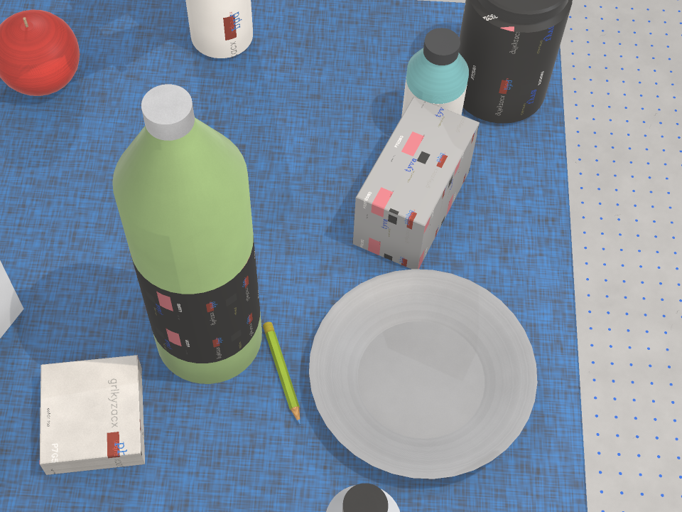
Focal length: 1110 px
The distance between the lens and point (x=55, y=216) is 0.98 meters.
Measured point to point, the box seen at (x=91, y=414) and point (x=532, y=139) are 0.47 meters apart.
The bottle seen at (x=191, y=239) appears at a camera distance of 0.71 meters.
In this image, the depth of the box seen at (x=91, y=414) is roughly 0.86 meters.
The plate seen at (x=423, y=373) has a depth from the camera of 0.91 meters.
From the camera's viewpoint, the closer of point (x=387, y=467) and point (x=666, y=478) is point (x=387, y=467).
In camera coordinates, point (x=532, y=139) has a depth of 1.04 meters.
